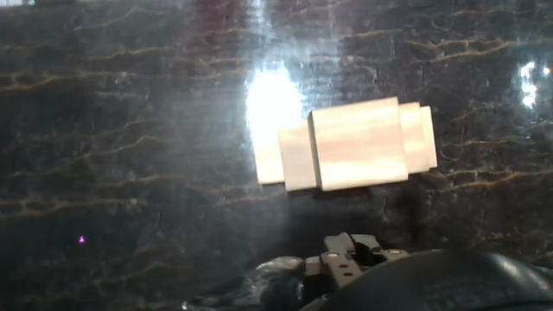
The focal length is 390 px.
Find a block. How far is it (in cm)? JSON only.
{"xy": [356, 136], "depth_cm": 27.7}
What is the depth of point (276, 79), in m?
0.444
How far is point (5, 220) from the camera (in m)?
0.451
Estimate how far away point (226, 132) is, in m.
0.446
